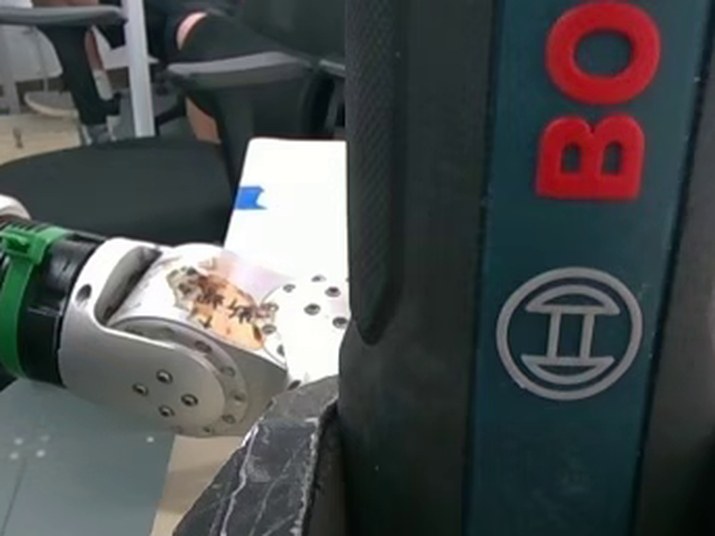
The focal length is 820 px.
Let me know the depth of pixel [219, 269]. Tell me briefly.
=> Depth: 29.3 centimetres.
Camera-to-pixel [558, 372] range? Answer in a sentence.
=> That's 6.4 centimetres.
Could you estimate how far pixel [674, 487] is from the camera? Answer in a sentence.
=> That's 7.0 centimetres.
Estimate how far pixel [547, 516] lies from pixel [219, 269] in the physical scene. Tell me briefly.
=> About 23.4 centimetres, straight-line.
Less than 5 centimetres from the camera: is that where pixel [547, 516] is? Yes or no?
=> No
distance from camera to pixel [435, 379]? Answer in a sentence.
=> The camera is 6.7 centimetres from pixel [435, 379].
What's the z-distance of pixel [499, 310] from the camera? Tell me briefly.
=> About 6.3 centimetres.
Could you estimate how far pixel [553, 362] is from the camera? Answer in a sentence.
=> Pixel [553, 362] sits about 6.4 centimetres away.
